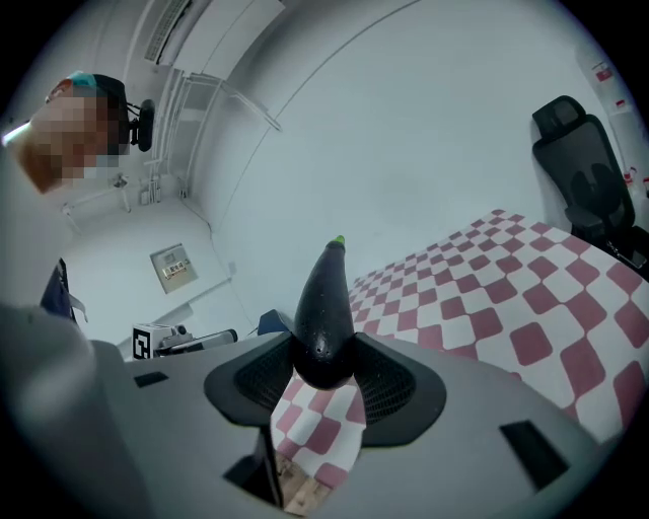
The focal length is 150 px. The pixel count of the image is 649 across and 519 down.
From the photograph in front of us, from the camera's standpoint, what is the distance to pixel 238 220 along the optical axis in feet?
4.994

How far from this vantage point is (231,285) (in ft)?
7.030

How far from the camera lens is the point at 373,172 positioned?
2.547 feet

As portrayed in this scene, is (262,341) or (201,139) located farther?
(201,139)

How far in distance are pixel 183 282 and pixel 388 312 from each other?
2.333m

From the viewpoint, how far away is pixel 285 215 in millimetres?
1213

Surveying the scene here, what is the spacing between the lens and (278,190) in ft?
3.697

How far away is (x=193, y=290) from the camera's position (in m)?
1.658

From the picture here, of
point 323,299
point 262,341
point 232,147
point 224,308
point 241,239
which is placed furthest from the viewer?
point 224,308

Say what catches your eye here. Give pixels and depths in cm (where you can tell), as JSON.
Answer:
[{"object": "eggplant", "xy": [327, 309], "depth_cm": 11.1}, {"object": "checked table", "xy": [527, 303]}]

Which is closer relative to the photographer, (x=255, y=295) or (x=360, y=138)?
(x=360, y=138)

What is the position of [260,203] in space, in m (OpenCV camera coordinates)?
(-0.573, -0.480, 1.281)

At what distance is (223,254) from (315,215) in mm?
1698

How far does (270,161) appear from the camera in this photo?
3.403ft

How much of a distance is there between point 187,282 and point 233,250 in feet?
2.594

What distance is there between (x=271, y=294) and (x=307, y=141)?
1.646 m

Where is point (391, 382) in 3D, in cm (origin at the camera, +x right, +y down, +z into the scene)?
(3.4, 6.4, 6.1)

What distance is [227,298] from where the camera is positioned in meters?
2.034
